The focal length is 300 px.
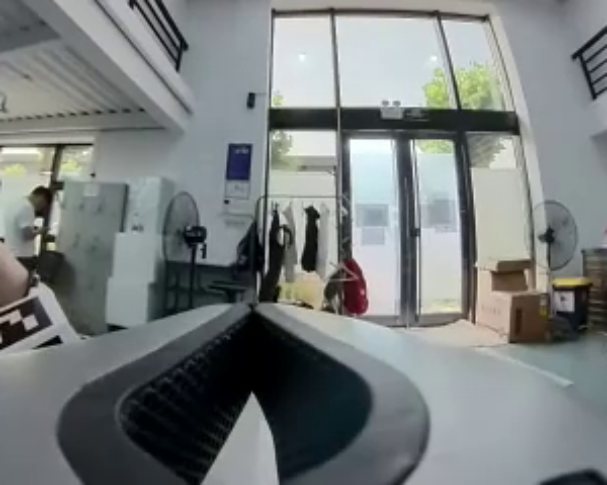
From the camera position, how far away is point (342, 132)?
3.895 metres

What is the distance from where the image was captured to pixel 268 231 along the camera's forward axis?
374.1 centimetres

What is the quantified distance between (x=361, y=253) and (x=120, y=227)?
9.675 ft

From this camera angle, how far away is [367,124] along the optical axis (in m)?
3.911

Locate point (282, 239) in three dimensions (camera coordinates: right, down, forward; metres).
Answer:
(-0.159, -0.019, 2.342)

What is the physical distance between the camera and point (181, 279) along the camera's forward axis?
3540 mm

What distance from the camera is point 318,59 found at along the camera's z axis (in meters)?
3.883

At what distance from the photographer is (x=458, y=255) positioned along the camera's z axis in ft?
13.214

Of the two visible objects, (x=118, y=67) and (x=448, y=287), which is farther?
(x=448, y=287)

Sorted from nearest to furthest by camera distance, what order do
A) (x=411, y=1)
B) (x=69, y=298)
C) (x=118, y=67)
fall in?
(x=118, y=67)
(x=69, y=298)
(x=411, y=1)

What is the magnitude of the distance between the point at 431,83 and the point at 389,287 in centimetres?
294.8

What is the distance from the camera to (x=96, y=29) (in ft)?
5.374

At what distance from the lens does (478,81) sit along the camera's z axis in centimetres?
401.0

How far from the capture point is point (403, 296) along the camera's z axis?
398.5cm

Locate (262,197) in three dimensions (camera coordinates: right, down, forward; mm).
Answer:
(-500, -540, 3666)

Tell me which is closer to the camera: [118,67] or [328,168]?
[118,67]

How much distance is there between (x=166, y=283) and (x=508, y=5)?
661.5 cm

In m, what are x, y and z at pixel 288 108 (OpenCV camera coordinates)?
(-0.177, -1.797, 3.836)

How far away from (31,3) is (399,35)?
474.7 cm

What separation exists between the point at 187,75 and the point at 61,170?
99.99 inches

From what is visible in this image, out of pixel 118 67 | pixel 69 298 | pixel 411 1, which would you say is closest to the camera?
pixel 118 67

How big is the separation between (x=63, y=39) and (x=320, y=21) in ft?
12.232
